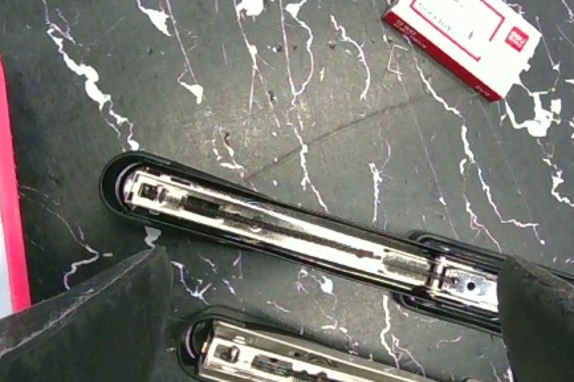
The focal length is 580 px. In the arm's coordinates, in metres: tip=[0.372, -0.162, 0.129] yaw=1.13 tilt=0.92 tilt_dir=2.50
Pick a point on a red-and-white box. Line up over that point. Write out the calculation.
Red-and-white box: pixel (452, 17)
Going straight down, the gripper lands at: (277, 243)
Offset right in the picture ≈ 0.083 m
Offset up in the picture ≈ 0.102 m
Picture right, in the arm's axes = (cos(yaw), sin(yaw)) = (cos(1.13), sin(1.13)) = (0.427, 0.904)
Picture up, in the arm's axes = (-sin(yaw), cos(yaw)) = (-0.904, 0.427)
Move = offset right · picture right + offset up · picture up = 0.083 · (0.427, 0.904) + 0.102 · (-0.904, 0.427) = (-0.057, 0.119) m
Goal = tip + move = (0.372, -0.162) + (-0.057, 0.119) = (0.315, -0.043) m
Distance to move = √((-0.057)² + 0.119²) = 0.132 m
Lined up before moving (within 0.02 m)? 0.132 ≥ 0.02, so no
